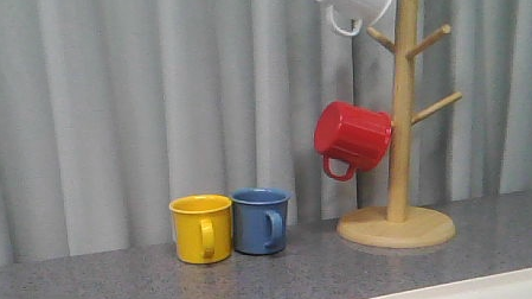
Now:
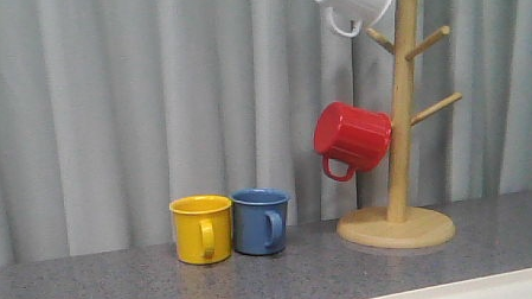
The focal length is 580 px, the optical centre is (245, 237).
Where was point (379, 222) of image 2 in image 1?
[380, 221]
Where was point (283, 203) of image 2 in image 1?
[284, 203]
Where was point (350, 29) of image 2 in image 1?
[350, 28]
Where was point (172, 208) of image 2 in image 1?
[172, 207]
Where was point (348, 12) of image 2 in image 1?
[349, 11]
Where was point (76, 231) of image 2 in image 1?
[76, 231]
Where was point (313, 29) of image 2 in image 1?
[313, 28]
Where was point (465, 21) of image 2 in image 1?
[465, 21]
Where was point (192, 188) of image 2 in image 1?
[192, 187]
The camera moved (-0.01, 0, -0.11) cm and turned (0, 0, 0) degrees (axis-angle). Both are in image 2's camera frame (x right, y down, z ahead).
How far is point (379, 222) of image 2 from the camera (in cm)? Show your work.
Match in image 1: (380, 221)
Lens distortion: small
Without the rotation = (380, 221) rotated by (0, 0, 0) degrees = (380, 221)
Parallax in x = 380 - 379 = 1 px, too small to triangulate
Depth by eye ≈ 78.6 cm
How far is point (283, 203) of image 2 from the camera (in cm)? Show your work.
Match in image 1: (284, 203)
Lens distortion: small
Without the rotation = (284, 203) rotated by (0, 0, 0) degrees = (284, 203)
Parallax in x = 284 - 283 = 1 px, too small to triangulate
Depth by eye ≈ 70.3 cm
